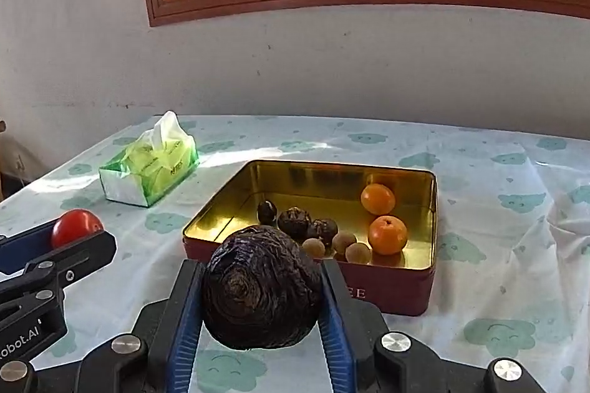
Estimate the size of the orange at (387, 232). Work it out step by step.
Real span ≈ 4.0 cm
Edge pixels: (387, 215), (387, 255)
Apparent span = 255 - 215 = 40 px
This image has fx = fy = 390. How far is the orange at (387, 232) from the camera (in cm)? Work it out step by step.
Distance = focal length · real span / apparent span = 390 · 4.0 / 40 = 39.0 cm
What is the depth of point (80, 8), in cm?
113.3
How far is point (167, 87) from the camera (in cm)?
108.7
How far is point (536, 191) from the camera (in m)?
0.40
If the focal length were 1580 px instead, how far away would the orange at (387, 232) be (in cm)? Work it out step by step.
Distance = focal length · real span / apparent span = 1580 · 4.0 / 40 = 158.0 cm
